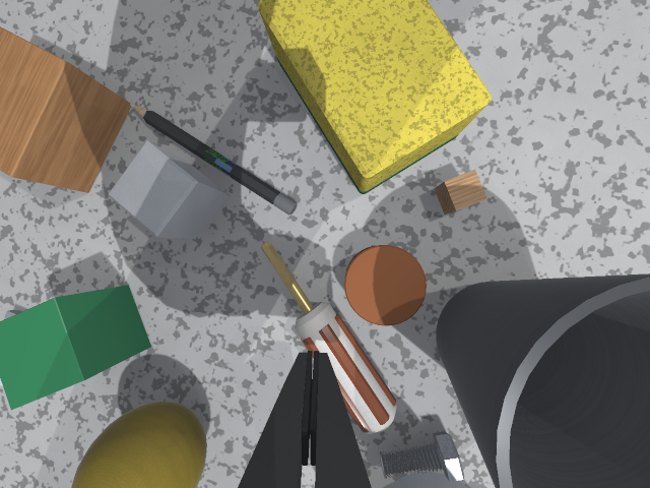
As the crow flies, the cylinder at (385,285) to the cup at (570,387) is 101 millimeters.
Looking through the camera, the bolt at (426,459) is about 134 millimeters away.
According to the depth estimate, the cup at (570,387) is 124 millimeters from the camera.
